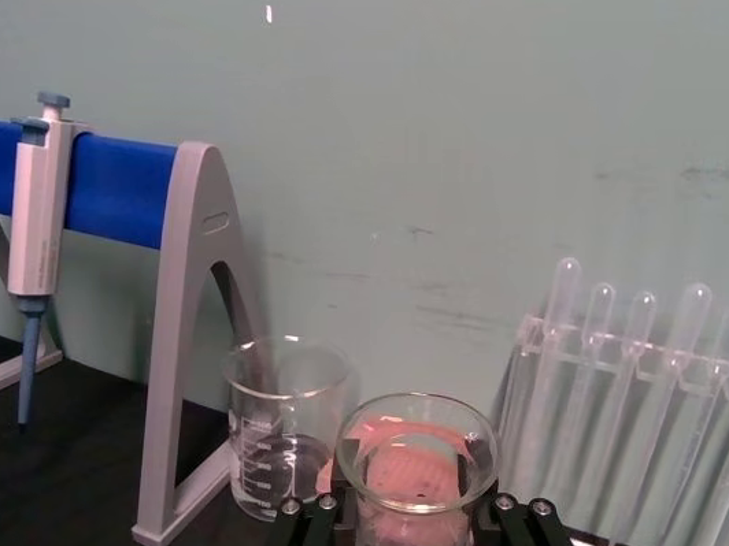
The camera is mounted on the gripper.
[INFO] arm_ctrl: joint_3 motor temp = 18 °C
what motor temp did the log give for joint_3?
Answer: The log gives 18 °C for joint_3.
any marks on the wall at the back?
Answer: Dark scuffs and smudges
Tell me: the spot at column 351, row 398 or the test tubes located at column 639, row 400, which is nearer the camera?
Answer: The test tubes located at column 639, row 400
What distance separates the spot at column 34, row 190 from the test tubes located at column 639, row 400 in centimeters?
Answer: Roughly 43.3 centimetres
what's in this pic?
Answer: A lab bench with a pipette on a stand, two clear glass or plastic beakers, one of them in the gripper, and a rack of clear tubes or droppers against a pale wall.
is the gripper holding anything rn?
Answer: Yes, it's holding a clear beaker.
